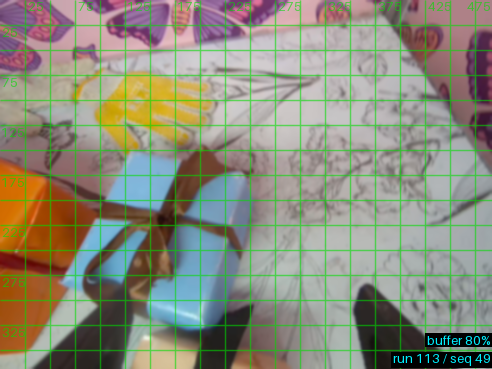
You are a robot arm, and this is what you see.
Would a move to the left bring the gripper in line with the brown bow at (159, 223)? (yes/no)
yes
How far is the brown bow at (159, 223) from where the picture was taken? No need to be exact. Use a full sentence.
From the look of it, the brown bow at (159, 223) is 227 millimeters from the camera.
